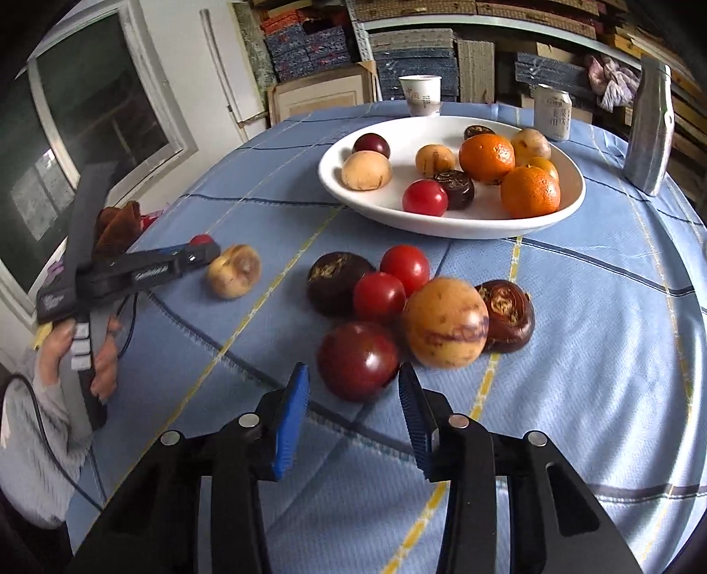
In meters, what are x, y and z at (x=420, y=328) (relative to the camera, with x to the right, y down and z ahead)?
(0.027, 0.011, 0.112)

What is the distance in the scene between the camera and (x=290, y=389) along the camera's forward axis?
3.68 inches

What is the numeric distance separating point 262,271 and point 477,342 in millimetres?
169

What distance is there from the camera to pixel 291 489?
0.11 meters

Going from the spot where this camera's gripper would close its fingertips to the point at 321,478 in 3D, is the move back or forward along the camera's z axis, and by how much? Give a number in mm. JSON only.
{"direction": "back", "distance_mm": 21}

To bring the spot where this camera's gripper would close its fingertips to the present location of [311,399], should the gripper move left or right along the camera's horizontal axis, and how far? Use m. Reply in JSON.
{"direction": "left", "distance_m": 0.024}

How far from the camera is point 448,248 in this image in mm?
184

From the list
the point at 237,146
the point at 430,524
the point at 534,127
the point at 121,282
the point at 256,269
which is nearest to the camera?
the point at 430,524

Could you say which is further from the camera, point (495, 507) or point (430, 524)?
point (430, 524)

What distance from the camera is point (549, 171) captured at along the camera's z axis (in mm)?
162

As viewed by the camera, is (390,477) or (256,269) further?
(256,269)

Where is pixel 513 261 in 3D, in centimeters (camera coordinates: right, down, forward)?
(10.9, -2.7, 16.5)

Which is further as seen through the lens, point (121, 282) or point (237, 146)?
point (237, 146)

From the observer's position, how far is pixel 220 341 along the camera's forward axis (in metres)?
0.17

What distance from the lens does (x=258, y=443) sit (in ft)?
0.22

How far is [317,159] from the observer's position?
0.34 m

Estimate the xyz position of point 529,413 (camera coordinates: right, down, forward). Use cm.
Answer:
(8.5, 5.5, 10.5)

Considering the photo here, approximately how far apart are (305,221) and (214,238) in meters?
0.11

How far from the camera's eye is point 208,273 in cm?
18.5

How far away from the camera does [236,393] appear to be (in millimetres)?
147

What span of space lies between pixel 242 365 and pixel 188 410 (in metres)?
0.05

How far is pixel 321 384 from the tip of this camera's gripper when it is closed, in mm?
24

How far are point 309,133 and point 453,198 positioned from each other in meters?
0.39

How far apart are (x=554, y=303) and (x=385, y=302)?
0.365ft

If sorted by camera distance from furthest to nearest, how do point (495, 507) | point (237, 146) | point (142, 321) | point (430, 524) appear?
point (237, 146)
point (142, 321)
point (430, 524)
point (495, 507)

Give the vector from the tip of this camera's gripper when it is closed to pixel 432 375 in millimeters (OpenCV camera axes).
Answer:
(38, 1, 2)

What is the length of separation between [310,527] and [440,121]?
41.6 cm
